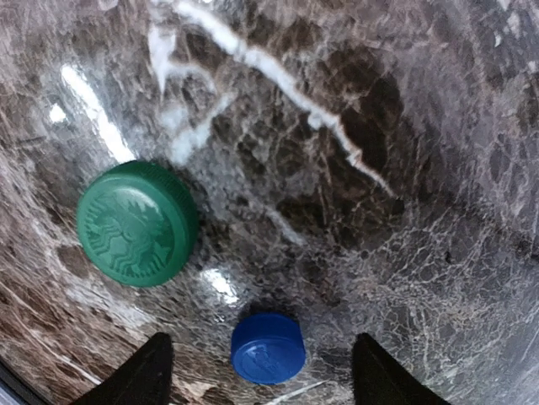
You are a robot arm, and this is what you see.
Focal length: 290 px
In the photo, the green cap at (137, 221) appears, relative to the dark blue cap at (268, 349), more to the left.
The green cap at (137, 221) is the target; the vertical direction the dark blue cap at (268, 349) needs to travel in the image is up.
